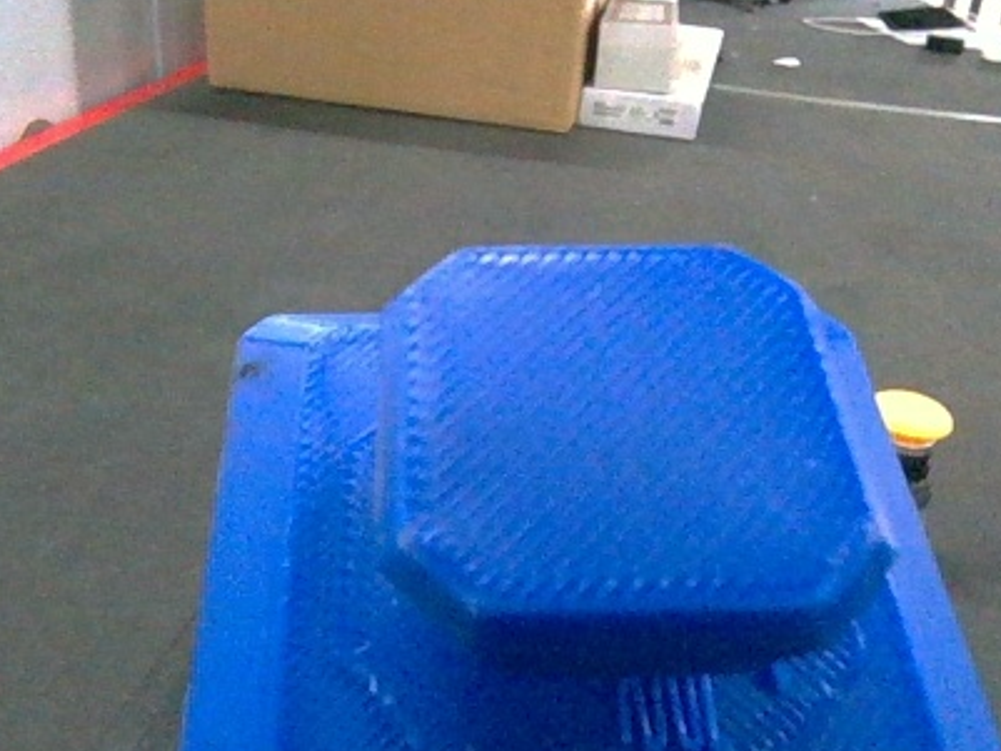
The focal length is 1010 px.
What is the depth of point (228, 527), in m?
0.070
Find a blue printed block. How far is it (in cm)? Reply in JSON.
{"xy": [617, 567], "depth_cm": 6.2}
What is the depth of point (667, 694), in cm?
6.5
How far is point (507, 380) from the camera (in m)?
0.069
